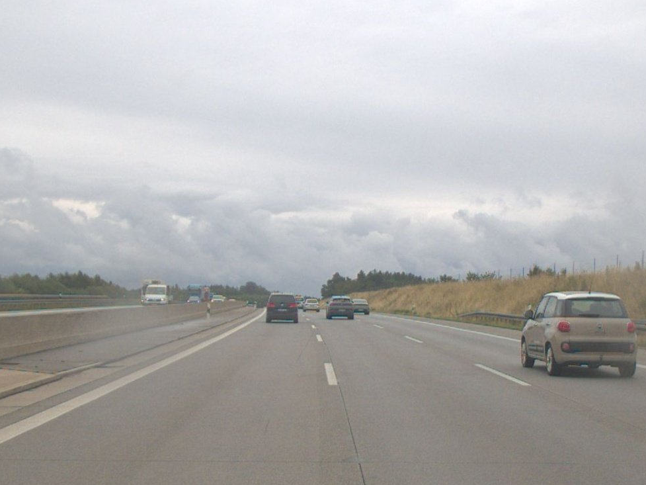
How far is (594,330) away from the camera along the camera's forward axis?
1947 cm

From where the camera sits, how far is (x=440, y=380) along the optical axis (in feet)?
64.9

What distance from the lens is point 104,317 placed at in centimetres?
3546

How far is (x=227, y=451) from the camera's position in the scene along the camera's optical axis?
10.6 m

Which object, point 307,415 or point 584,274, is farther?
point 584,274

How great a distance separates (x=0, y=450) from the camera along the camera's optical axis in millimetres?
10535

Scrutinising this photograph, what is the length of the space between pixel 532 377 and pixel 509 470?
11695mm

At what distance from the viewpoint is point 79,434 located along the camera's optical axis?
38.8 feet

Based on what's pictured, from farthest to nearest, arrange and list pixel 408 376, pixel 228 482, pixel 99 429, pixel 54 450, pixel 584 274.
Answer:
pixel 584 274 > pixel 408 376 > pixel 99 429 > pixel 54 450 > pixel 228 482

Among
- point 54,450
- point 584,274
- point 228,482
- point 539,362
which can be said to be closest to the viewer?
point 228,482

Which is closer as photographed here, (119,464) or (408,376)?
(119,464)

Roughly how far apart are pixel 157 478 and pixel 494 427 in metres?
5.16

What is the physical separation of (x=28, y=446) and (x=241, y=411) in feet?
13.1

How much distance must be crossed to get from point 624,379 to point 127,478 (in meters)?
13.7

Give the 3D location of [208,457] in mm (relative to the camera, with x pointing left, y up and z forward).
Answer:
(1093, -1954, 10174)

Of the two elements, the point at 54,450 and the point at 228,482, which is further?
the point at 54,450

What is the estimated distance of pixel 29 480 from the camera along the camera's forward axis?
8.99 metres

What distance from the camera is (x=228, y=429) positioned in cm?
1244

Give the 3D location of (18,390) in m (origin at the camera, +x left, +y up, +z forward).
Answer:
(4.67, -2.17, 16.54)

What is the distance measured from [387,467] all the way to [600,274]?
62.0 meters

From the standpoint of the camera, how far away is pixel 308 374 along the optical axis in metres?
21.2

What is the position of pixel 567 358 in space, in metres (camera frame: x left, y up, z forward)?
(-4.67, -2.11, 20.16)

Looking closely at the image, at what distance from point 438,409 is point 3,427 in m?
5.72
